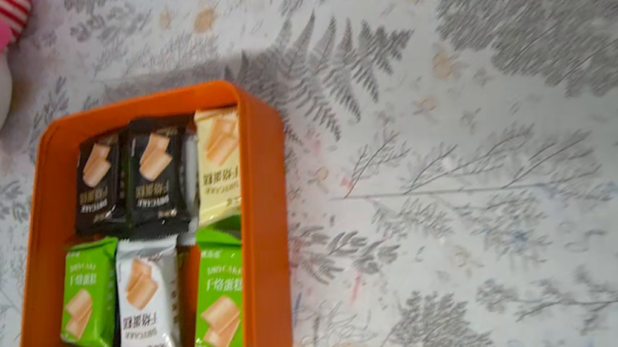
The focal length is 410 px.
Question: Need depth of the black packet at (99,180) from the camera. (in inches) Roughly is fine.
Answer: About 13 inches

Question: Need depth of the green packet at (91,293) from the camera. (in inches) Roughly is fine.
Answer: About 12 inches

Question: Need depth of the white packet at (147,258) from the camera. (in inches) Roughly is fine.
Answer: About 11 inches

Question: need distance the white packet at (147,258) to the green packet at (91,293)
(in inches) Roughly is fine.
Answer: About 2 inches

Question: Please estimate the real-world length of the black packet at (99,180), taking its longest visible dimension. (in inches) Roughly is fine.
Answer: About 3 inches

